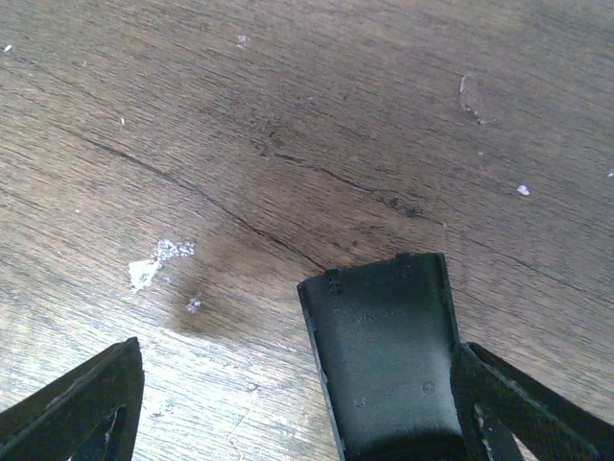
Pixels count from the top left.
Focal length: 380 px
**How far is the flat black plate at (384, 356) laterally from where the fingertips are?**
right: 1.9 cm

